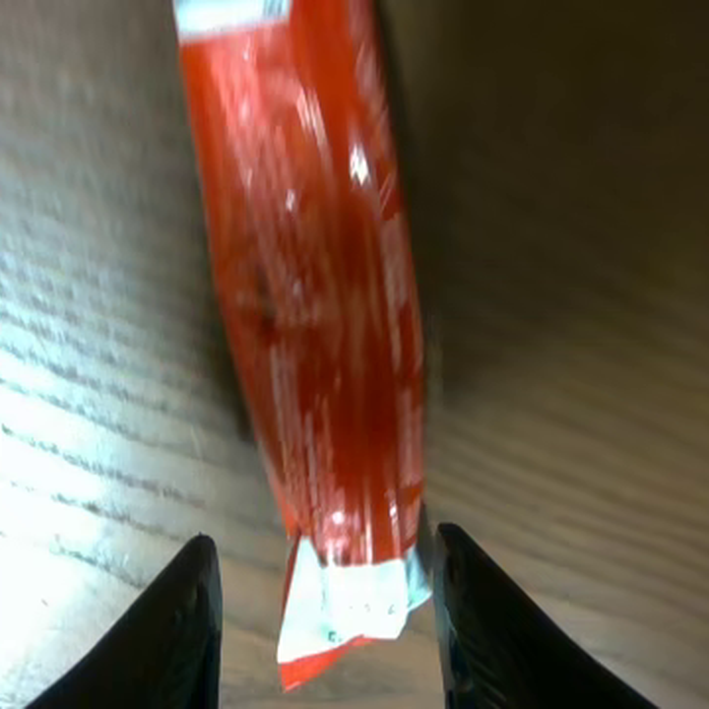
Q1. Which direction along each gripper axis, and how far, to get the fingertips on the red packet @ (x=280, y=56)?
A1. Left 0.4 centimetres, up 7.2 centimetres, forward 2.2 centimetres.

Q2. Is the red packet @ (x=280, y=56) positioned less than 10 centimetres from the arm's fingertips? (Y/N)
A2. Y.

